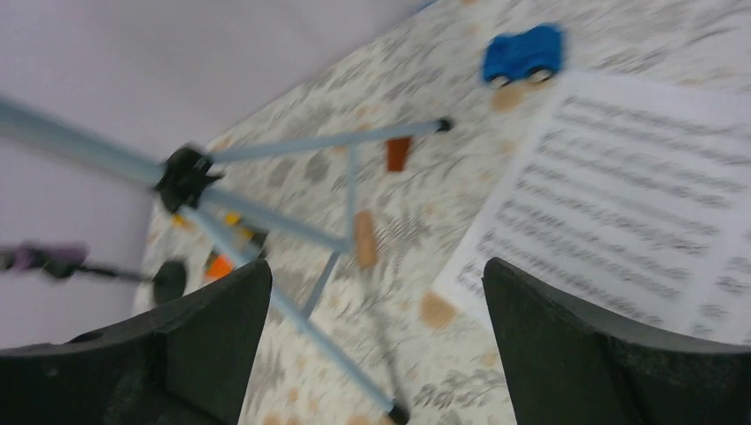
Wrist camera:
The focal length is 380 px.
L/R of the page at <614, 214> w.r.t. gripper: right
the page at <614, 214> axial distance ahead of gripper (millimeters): 149
